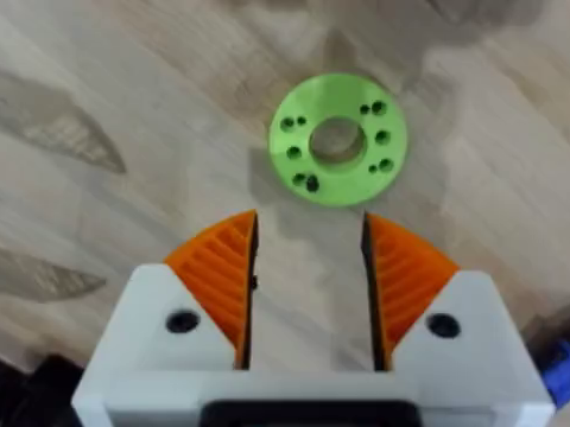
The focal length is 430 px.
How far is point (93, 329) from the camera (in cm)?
36.8
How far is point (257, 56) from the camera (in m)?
0.273
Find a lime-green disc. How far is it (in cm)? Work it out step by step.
Pixel: (333, 95)
Edges: (270, 139), (406, 139)
Apparent size = 406 − 270 = 136 px
True size ≈ 8.6 cm
Depth = focal length × true size ÷ apparent size = 430 × 8.6 ÷ 136 = 27.2 cm
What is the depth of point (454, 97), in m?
0.282
